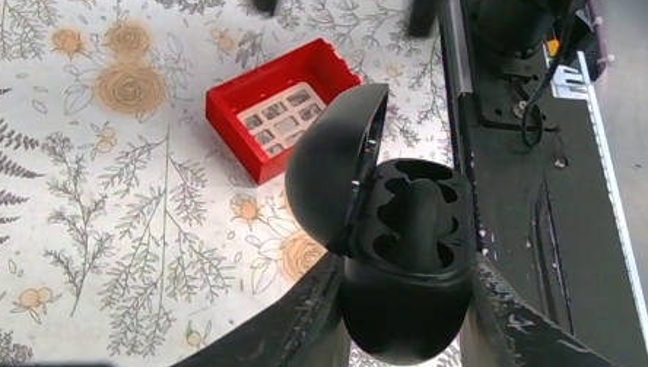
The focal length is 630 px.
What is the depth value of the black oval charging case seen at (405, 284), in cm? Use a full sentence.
The black oval charging case seen at (405, 284) lies at roughly 10.3 cm from the camera.
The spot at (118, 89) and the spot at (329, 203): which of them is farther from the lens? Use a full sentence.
Comparing the spot at (329, 203) and the spot at (118, 89), the more distant object is the spot at (118, 89).
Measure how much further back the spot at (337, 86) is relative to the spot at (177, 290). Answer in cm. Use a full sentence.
With the spot at (177, 290) set to zero depth, the spot at (337, 86) sits at 7.1 cm.
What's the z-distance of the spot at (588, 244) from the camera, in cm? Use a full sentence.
Along the camera's viewing axis, the spot at (588, 244) is 45.9 cm out.
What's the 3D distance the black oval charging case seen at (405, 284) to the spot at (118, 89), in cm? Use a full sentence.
Measured in 3D, the distance from the black oval charging case seen at (405, 284) to the spot at (118, 89) is 39.0 cm.
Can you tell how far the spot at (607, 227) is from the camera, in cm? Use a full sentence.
From the viewpoint of this photo, the spot at (607, 227) is 46.8 cm away.
